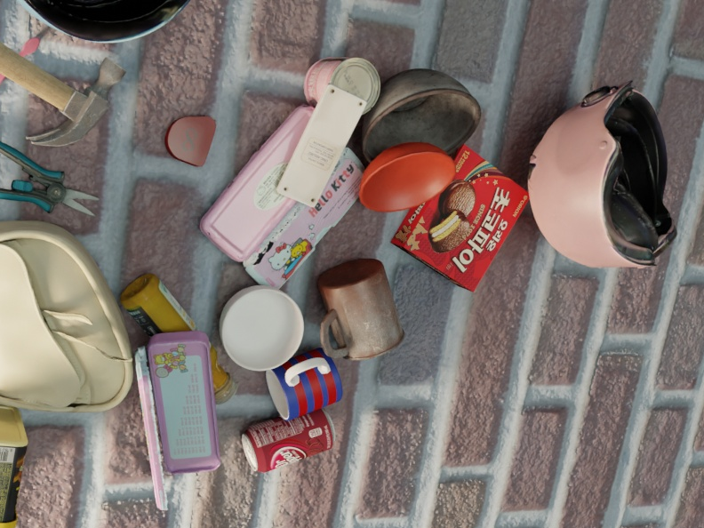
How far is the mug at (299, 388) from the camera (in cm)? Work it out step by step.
Edges: (271, 397), (337, 370)
Real span ≈ 9.2 cm
Apparent span = √((337 − 271)² + (397 − 370)²) = 71 px
Focal length ≈ 820 px
Distance = focal length × real span / apparent span = 820 × 9.2 / 71 = 106.3 cm
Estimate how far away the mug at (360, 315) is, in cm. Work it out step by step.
Edges: (360, 258), (360, 359)
Real span ≈ 12.9 cm
Apparent span = 359 − 258 = 101 px
Distance = focal length × real span / apparent span = 820 × 12.9 / 101 = 104.7 cm
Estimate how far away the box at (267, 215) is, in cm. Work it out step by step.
Edges: (351, 150), (245, 271)
Real span ≈ 19.6 cm
Apparent span = √((351 − 245)² + (271 − 150)²) = 161 px
Distance = focal length × real span / apparent span = 820 × 19.6 / 161 = 99.8 cm
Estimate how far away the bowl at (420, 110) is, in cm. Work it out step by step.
Edges: (362, 119), (480, 119)
Real span ≈ 14.3 cm
Apparent span = 480 − 362 = 118 px
Distance = focal length × real span / apparent span = 820 × 14.3 / 118 = 99.4 cm
